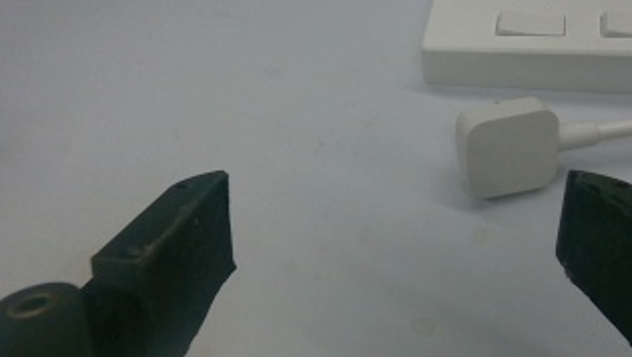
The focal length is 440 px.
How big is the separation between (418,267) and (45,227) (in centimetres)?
20.1

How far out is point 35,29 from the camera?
14.67 inches

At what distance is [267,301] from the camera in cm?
18.5

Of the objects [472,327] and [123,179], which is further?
[123,179]

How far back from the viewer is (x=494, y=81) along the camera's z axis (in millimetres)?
204

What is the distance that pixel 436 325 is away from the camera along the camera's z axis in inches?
6.30

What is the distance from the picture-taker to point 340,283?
0.180 m

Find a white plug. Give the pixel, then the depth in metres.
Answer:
[506, 147], 0.159 metres

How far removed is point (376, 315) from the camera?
169 mm

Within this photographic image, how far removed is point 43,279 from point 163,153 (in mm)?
84

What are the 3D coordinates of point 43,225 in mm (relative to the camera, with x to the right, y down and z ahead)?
(-146, 25, 248)

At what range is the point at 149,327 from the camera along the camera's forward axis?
6.8cm

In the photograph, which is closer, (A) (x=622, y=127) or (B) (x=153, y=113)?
(A) (x=622, y=127)

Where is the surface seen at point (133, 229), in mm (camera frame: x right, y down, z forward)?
(-30, 8, 75)

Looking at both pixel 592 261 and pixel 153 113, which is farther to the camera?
pixel 153 113

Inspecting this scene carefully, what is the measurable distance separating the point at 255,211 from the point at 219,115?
72 mm

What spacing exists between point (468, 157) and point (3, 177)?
274 mm

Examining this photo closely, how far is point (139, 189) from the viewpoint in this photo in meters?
0.242
